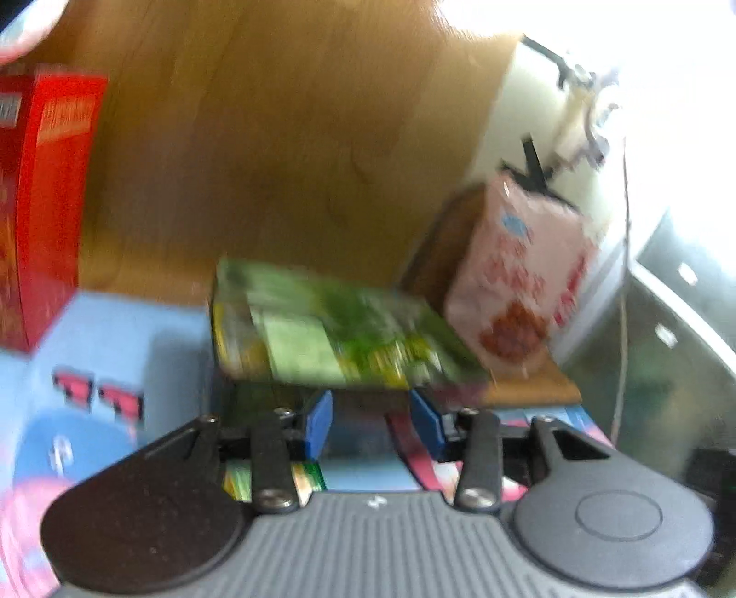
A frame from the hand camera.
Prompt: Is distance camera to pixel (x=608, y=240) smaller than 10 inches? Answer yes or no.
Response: No.

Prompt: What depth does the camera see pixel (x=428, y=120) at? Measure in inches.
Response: 11.5 inches.

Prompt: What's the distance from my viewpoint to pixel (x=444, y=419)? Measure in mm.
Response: 107 millimetres.

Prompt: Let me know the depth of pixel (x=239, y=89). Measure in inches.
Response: 8.8 inches.

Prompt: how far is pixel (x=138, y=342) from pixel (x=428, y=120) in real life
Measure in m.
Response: 0.330 metres.

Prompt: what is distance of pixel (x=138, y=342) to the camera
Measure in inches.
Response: 9.2 inches.

